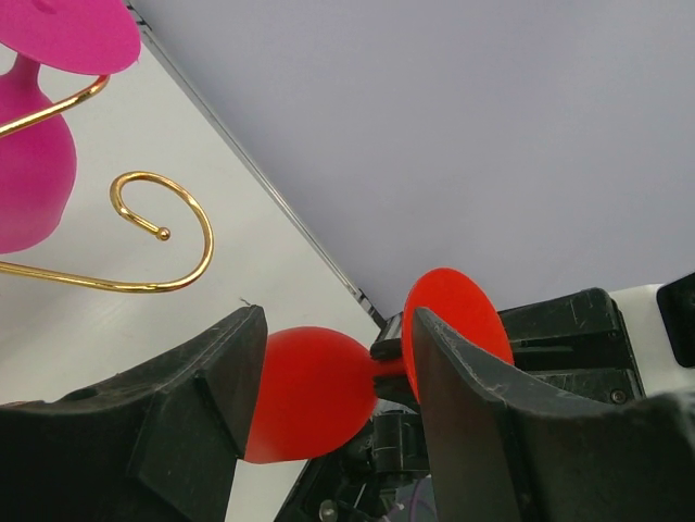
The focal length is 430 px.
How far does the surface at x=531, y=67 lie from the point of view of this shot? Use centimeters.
57.1 centimeters

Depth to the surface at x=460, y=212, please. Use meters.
0.706 meters

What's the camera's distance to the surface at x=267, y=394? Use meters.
0.218 meters

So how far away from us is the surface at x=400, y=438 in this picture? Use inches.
20.1 inches

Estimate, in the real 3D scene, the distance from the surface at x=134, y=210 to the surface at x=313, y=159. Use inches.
12.4 inches

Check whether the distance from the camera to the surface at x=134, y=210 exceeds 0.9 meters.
Nope

